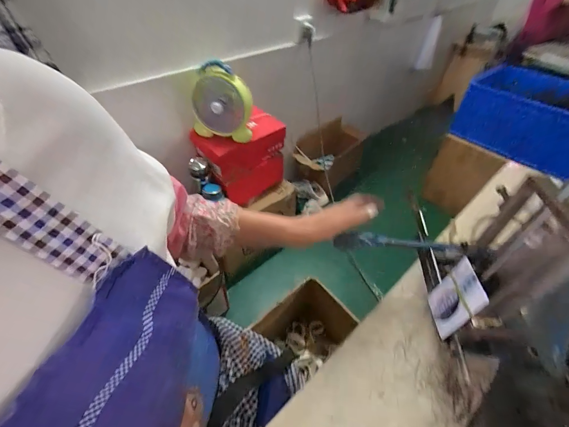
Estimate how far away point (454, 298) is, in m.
0.305
